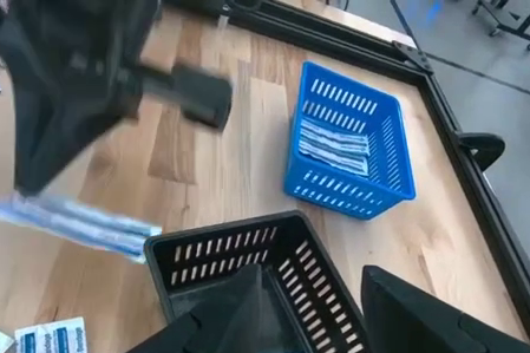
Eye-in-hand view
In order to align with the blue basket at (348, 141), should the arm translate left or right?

right

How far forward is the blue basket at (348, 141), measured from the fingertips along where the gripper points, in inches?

13.0 in

